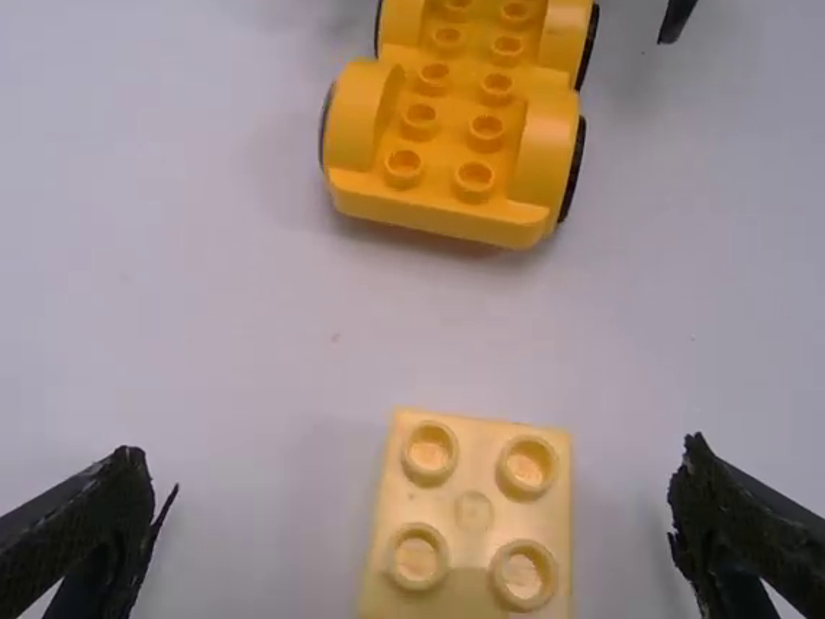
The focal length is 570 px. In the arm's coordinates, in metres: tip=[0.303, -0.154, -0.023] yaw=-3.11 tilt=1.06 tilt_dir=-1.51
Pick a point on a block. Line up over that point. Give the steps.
Block: at (473, 509)
Going straight down, the gripper lands at: (408, 481)
Offset right in the image ≈ 0.011 m
Offset up in the image ≈ -0.005 m
Image right, in the arm's axes = (cos(yaw), sin(yaw)) = (cos(-3.11), sin(-3.11)) = (-1.000, -0.032)
Image up, in the arm's axes = (-sin(yaw), cos(yaw)) = (0.032, -1.000)
Move = offset right * image right + offset up * image up = 0.011 * (-1.000, -0.032) + (-0.005) * (0.032, -1.000) = (-0.011, 0.005) m
Goal = tip + move = (0.303, -0.154) + (-0.011, 0.005) = (0.292, -0.149) m
Distance to move = sqrt((-0.011)^2 + 0.005^2) = 0.012 m
Already lined up (within 0.02 m)? 0.012 < 0.02, so yes
